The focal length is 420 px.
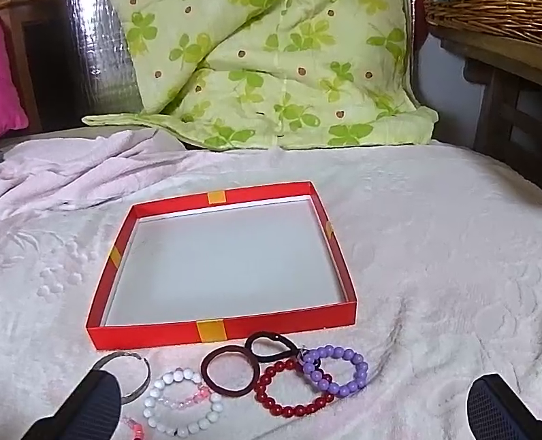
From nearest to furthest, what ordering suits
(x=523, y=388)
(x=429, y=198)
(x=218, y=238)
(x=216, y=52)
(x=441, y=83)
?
(x=523, y=388)
(x=218, y=238)
(x=429, y=198)
(x=216, y=52)
(x=441, y=83)

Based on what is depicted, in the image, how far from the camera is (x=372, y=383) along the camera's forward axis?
0.325 m

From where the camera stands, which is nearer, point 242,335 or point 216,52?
point 242,335

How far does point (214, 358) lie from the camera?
0.368 metres

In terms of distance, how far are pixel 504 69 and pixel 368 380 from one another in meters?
0.710

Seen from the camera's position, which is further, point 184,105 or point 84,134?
point 184,105

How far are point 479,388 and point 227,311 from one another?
343 millimetres

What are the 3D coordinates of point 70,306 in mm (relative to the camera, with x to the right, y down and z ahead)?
(-242, 100, 455)

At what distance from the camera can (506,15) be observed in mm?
638

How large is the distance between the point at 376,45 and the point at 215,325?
2.876ft

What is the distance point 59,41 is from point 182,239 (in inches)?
37.47

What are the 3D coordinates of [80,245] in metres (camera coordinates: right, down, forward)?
(-0.277, 0.034, 0.565)

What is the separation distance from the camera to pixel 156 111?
42.30 inches

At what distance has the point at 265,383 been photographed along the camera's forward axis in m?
0.336

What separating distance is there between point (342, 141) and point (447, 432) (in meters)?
0.652

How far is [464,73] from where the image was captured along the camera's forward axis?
3.619 feet

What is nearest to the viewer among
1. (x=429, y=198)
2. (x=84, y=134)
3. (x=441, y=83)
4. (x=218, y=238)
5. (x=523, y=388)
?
(x=523, y=388)

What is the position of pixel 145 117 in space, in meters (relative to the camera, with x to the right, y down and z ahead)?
(-0.286, -0.236, 0.906)

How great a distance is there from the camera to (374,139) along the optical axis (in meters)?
0.834

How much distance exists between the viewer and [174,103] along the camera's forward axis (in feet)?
3.610

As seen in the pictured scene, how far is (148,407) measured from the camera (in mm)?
324

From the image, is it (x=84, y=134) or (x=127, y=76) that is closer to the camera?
(x=84, y=134)

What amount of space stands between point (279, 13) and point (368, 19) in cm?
23.0
